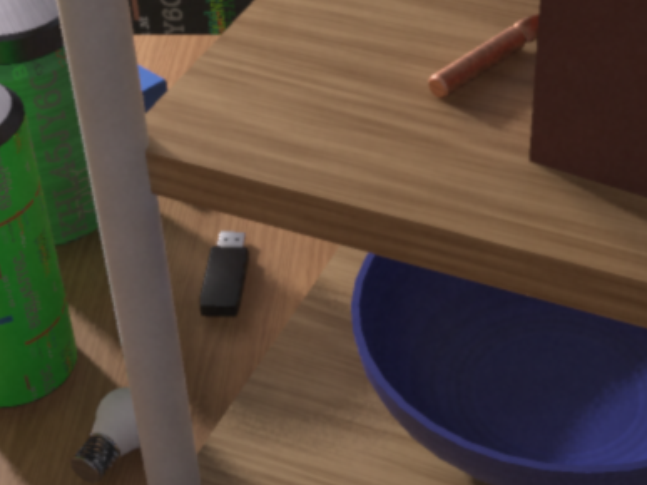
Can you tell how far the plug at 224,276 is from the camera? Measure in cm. As far as I can tell, the plug at 224,276 is 61.6 centimeters from the camera.
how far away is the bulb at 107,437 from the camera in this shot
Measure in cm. The z-distance from the camera to the bulb at 107,437 is 53.1 centimeters.
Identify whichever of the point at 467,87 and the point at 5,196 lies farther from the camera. Between the point at 467,87 and the point at 5,196, the object deeper in the scene is the point at 5,196.
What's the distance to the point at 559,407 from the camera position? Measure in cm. The point at 559,407 lies at roughly 53.1 centimeters from the camera.
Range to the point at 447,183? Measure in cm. The camera sees the point at 447,183 at a depth of 39.0 centimeters.
